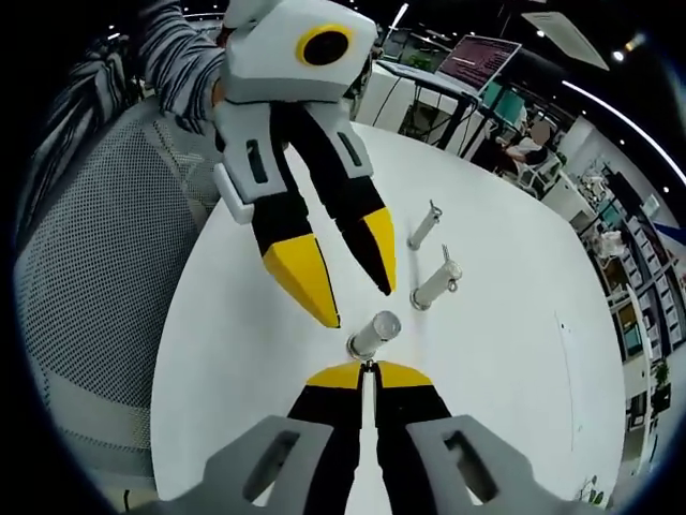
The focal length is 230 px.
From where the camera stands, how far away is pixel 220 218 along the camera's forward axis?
229mm

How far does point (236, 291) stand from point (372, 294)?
0.441ft

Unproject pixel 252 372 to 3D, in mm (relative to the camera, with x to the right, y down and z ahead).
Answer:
(-86, 90, 155)

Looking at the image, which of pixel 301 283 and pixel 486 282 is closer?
pixel 301 283

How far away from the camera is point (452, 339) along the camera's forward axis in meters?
0.221

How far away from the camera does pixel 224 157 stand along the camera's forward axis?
0.085 meters

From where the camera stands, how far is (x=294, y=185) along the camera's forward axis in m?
0.104

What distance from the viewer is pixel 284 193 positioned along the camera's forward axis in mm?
97

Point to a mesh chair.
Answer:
(87,267)

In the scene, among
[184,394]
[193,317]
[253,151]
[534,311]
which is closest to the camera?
[253,151]

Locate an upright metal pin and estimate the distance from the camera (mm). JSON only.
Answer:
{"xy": [374, 333], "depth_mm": 142}

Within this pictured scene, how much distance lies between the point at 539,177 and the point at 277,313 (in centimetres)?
374.8

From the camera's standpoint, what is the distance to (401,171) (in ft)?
1.273

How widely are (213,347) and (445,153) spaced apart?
0.620m

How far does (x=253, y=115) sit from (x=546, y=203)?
12.315ft

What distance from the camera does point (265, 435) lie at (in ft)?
0.151

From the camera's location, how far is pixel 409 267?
10.30 inches

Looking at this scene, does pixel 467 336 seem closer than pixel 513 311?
Yes

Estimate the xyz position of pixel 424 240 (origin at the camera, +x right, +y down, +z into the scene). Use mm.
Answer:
(91, -29, 295)
